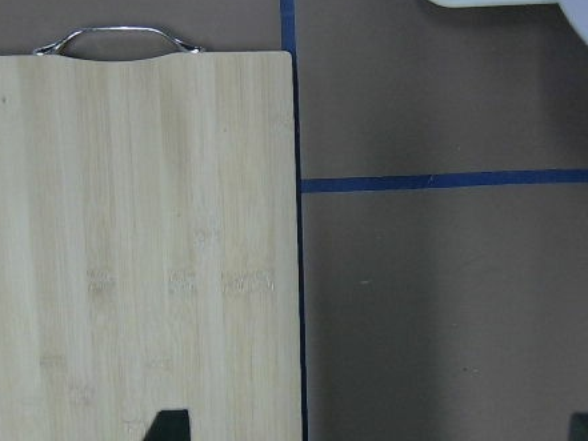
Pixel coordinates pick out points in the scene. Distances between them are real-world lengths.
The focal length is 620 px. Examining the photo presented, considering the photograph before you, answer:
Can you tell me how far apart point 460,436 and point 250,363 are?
0.569 ft

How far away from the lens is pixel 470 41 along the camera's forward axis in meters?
0.432

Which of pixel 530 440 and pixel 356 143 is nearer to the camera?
pixel 356 143

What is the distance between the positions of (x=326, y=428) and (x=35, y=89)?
32.3 cm

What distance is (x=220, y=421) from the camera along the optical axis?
0.461 meters

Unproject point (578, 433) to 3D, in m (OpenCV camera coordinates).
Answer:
(0.065, 0.049, 0.137)

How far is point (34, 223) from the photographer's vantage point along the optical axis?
1.442 ft

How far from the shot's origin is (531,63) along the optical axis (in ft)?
1.424

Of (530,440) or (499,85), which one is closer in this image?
(499,85)

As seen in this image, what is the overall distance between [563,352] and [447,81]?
0.222 meters

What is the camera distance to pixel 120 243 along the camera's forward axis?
441 millimetres

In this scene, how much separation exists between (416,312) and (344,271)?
0.206 feet

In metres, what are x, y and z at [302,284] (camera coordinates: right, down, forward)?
(0.006, 0.047, 0.455)

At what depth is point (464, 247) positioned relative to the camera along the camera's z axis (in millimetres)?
451

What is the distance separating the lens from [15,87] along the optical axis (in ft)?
1.406

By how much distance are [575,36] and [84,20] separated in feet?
1.128

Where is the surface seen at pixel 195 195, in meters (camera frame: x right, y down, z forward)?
(-0.069, -0.018, 0.437)

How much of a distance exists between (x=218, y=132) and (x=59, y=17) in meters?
0.134

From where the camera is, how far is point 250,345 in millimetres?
453

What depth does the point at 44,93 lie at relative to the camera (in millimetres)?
429
